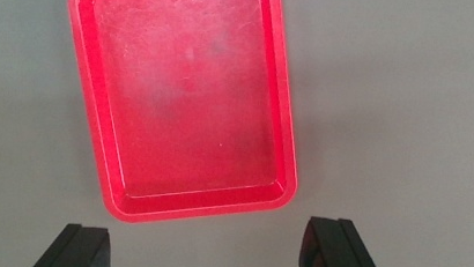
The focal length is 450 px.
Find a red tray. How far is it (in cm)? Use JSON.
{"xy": [182, 46], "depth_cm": 59.1}
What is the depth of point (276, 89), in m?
0.579
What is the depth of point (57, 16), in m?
0.586
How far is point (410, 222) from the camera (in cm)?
64.1
